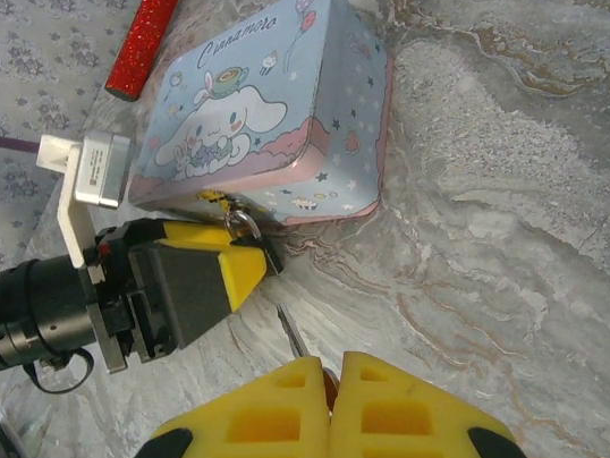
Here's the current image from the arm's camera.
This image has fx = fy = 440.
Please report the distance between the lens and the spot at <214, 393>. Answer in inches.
12.2 in
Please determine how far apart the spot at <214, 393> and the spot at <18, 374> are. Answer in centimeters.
35.2 cm
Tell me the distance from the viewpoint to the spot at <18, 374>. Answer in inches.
20.9 in
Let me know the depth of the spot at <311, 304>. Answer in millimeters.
281 mm
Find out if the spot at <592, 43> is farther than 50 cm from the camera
no
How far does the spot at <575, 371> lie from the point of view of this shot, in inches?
7.0 in
